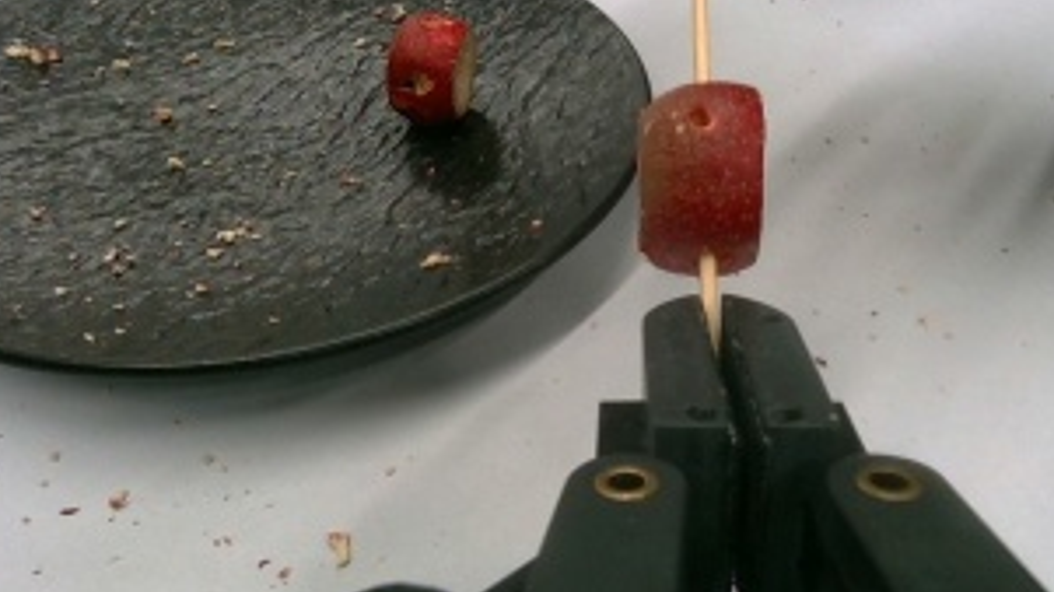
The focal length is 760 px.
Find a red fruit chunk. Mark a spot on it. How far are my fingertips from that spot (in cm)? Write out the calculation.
Where the fingertips would meet: at (699, 369), depth: about 11.4 cm
Red fruit chunk: at (702, 134), depth: about 9.6 cm
Forward = object depth - fingertip depth = 9.6 - 11.4 = -1.8 cm
Right of the fingertips: about -0.1 cm
Down from the fingertips: about -3.1 cm
Straight-line distance = sqrt(forward^2 + right^2 + down^2) = sqrt((-1.8)^2 + (-0.1)^2 + (-3.1)^2) = 3.6 cm
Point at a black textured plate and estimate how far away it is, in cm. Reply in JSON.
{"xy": [271, 229], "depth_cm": 19.1}
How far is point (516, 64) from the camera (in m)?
0.248
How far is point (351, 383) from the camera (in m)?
0.173
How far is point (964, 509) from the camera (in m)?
0.066
